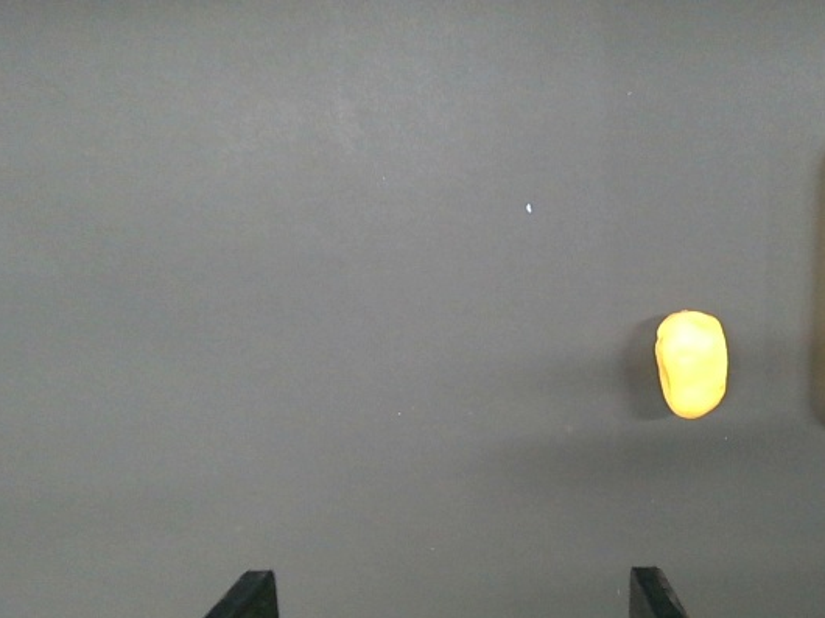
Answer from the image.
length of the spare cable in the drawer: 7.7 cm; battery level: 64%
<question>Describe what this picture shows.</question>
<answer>A small, rounded yellow object lies on a plain grey surface, with two dark gripper tips at the bottom edge and part of a brownish shape at the right edge.</answer>
<question>The length of the potato at (x=691, y=361) is what, in millimeters?</question>
<answer>90</answer>
<question>What is the distance between the camera and the potato at (x=691, y=361), in millimeters?</question>
<answer>487</answer>
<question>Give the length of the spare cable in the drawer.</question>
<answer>7.7 cm</answer>
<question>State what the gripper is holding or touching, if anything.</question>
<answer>Nothing</answer>
